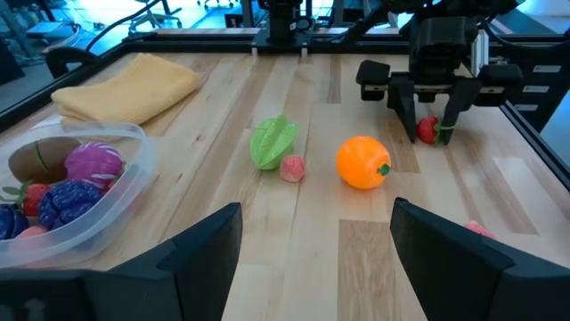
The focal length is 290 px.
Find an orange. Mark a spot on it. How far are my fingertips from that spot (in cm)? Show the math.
Where the fingertips would meet: at (314, 214), depth ≈ 11.0 cm
Orange: at (362, 162), depth ≈ 28.8 cm
Forward = object depth - fingertip depth = 28.8 - 11.0 = 17.8 cm
Right of the fingertips ≈ 6.5 cm
Down from the fingertips ≈ -2.0 cm
Total distance = √(forward² + right² + down²) = √(17.8² + 6.5² + (-2.0)²) = 19.1 cm
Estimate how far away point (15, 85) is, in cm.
271.6
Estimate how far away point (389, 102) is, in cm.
40.5
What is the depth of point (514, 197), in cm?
29.9
